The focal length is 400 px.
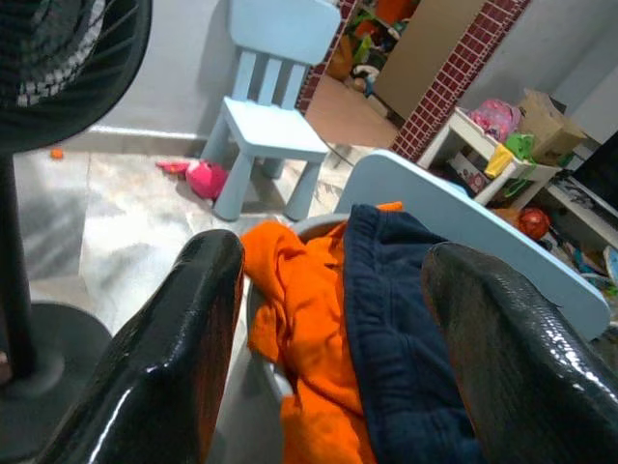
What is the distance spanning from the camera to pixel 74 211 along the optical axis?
1.043 meters

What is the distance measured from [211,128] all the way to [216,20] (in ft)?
1.179

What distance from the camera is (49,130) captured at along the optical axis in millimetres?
324

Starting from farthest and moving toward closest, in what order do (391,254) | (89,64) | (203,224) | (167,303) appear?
(203,224) > (391,254) > (89,64) > (167,303)

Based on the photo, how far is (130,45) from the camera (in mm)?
317

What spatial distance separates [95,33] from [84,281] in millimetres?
769

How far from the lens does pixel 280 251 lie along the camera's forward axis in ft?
1.116

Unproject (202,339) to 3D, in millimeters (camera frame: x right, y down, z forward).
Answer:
(-18, 18, 63)

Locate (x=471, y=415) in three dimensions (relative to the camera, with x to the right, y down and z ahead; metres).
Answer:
(0.032, 0.037, 0.077)

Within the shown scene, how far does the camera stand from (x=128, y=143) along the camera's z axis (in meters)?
1.255

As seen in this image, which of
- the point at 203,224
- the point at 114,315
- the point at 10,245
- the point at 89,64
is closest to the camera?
the point at 89,64

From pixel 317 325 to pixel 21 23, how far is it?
1.022 feet

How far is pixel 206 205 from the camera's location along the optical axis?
127.5 cm

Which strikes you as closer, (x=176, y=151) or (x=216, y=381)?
(x=216, y=381)

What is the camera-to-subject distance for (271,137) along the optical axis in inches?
46.91

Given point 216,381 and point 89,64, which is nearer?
point 216,381

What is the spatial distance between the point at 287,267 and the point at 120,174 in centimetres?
106.3

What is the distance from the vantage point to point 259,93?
1.324m

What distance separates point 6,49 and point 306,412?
1.108 ft

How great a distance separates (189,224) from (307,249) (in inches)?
34.71

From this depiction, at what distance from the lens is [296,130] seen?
1.302m

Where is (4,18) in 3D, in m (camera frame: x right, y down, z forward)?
(-0.219, -0.152, 0.278)

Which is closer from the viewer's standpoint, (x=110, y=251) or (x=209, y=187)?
(x=110, y=251)
